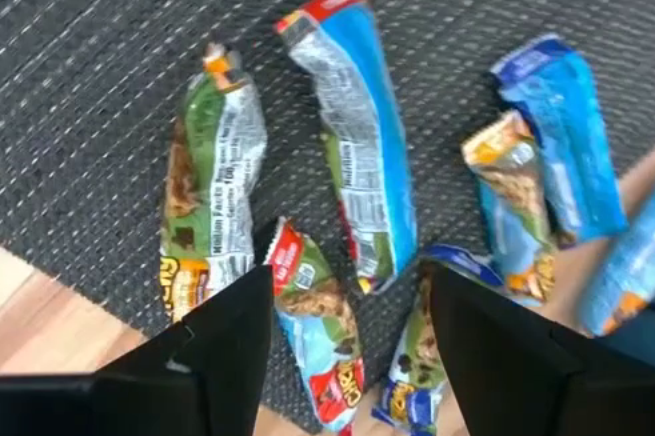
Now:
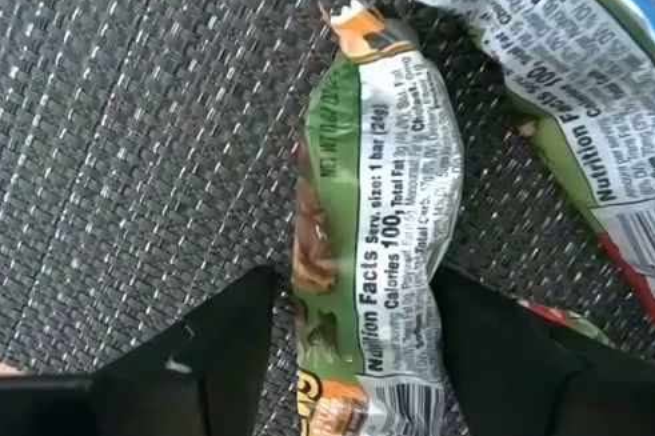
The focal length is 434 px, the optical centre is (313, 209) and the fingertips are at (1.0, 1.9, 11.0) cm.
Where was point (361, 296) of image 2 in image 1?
[213, 212]
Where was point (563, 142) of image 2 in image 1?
[338, 149]
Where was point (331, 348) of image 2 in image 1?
[188, 246]
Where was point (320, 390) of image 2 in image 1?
[178, 267]
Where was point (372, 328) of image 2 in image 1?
[219, 228]
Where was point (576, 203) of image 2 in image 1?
[334, 182]
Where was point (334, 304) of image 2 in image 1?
[193, 220]
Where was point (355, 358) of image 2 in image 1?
[204, 248]
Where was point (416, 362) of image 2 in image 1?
[241, 243]
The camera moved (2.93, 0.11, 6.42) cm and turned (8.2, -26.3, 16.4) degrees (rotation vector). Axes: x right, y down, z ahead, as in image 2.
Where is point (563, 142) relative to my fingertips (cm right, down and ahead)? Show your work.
Same point in image 1: (338, 149)
Lens distortion: small
With the camera's turn undone = (338, 149) rotated by (-8.2, 26.3, -16.4) degrees = (543, 171)
Disparity in y = 171 - 142 = 29 px
Pixels from centre = 171 - 209 = -38 px
Depth = (focal length * move down - pixels from centre * move ahead) / disparity = (434 * 0.11 - (-38) * 6.42) / 29 = (47.74 - (-243.96)) / 29 = 291.7 / 29 = 10.1 cm
Right of the camera = (x - centre x) * depth / focal length = (563 - 313) * 10.1 / 434 = 5.8 cm
Down from the camera = (y - centre y) * depth / focal length = (142 - 209) * 10.1 / 434 = -1.6 cm
From the fingertips = (right, down, depth) - fingertips = (5.8, -1.6, 10.1) - (1.0, 1.9, 11.0) = (4.8, -3.5, -0.9) cm
Between the fingers? no
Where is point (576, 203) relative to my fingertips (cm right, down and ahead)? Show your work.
Same point in image 1: (334, 182)
Lens distortion: small, but there's too little parallax to triangulate reliably
Depth ≈ 9.8 cm
Right of the camera = (x - centre x) * depth / focal length = (576 - 313) * 9.8 / 434 = 5.9 cm
Down from the camera = (y - centre y) * depth / focal length = (203 - 209) * 9.8 / 434 = -0.1 cm
From the fingertips = (right, down, depth) - fingertips = (5.9, -0.1, 9.8) - (1.0, 1.9, 11.0) = (4.9, -2.0, -1.2) cm
Between the fingers? no
